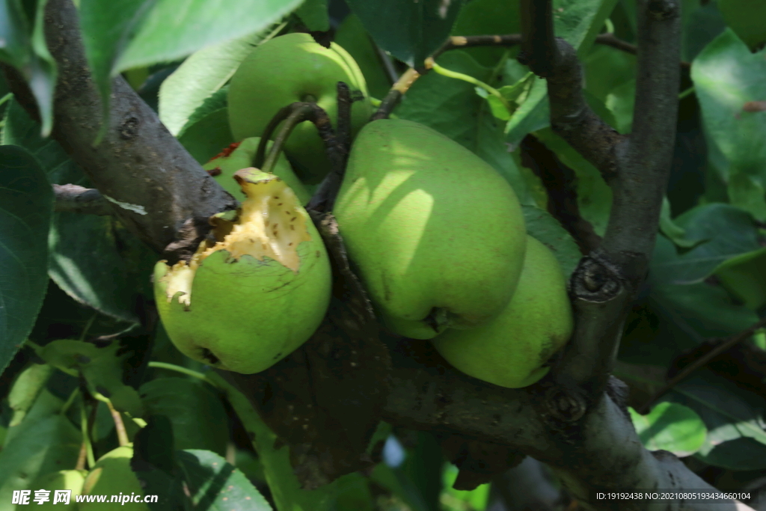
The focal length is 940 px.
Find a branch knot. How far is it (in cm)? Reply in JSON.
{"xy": [596, 280], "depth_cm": 40.5}
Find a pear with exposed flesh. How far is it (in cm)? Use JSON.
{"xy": [249, 283], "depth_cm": 35.1}
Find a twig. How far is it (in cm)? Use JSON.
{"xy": [336, 155], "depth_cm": 40.9}
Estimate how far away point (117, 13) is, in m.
0.244
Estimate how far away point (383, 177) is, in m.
0.382
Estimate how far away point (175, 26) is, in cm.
24.4
